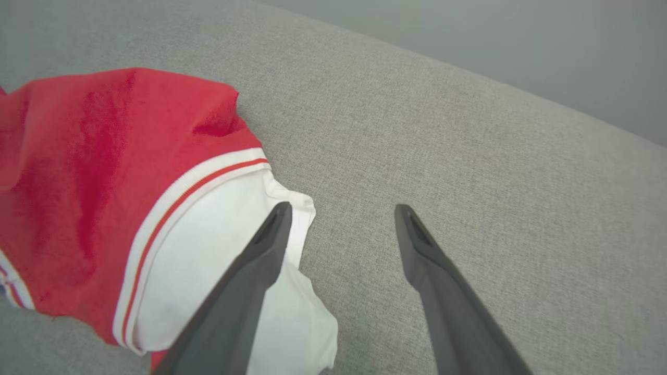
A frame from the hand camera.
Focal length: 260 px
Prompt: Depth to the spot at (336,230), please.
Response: 7.0 in

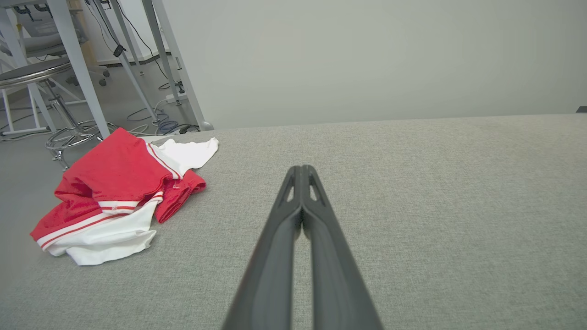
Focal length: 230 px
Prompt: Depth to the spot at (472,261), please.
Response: 8.3 in

